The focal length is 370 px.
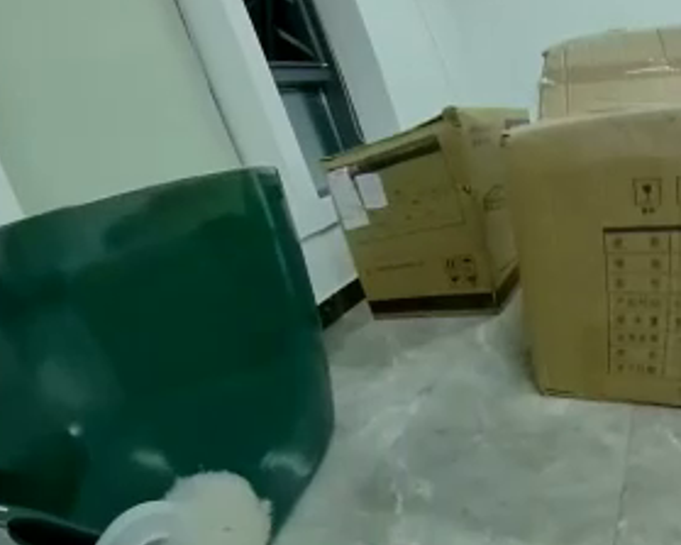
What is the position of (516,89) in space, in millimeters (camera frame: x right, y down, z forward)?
(1201, -1398, 2564)

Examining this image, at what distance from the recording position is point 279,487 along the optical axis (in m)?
0.516

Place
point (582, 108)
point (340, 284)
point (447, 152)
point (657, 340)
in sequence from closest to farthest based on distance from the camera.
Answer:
point (657, 340) → point (582, 108) → point (447, 152) → point (340, 284)

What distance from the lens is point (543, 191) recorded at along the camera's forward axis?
47.5cm

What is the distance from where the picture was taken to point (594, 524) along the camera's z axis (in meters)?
0.312

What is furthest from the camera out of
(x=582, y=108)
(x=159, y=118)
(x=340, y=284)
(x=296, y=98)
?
(x=296, y=98)

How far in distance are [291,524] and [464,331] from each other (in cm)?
65.3

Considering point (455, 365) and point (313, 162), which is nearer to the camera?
point (455, 365)

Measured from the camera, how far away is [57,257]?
31.1 cm

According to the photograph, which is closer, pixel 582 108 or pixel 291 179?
pixel 582 108

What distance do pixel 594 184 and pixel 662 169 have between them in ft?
0.284

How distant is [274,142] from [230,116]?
21.0cm

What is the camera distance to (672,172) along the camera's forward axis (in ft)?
1.167

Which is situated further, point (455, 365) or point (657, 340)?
point (455, 365)

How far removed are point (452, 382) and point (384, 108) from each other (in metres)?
1.535

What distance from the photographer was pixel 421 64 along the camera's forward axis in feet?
6.846

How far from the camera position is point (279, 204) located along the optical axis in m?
0.607

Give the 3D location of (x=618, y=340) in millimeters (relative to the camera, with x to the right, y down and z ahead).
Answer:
(413, 76, 459)

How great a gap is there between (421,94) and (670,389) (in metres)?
1.982

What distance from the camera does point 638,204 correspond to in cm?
39.4

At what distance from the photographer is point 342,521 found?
1.559ft

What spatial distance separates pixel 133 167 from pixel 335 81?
3.957ft

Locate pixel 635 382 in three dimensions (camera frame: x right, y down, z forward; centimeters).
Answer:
(46.3, 14.1, 45.6)
